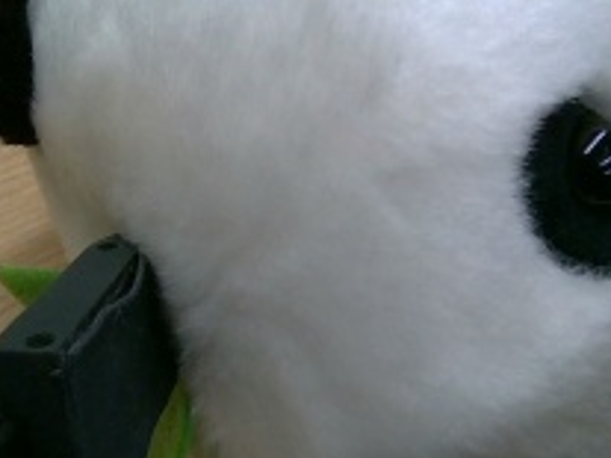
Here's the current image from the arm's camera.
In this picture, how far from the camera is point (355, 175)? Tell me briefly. 3.3 in.
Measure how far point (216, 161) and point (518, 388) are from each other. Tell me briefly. It's about 1.9 in.
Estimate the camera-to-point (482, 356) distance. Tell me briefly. Point (482, 356) sits about 3.4 in away.
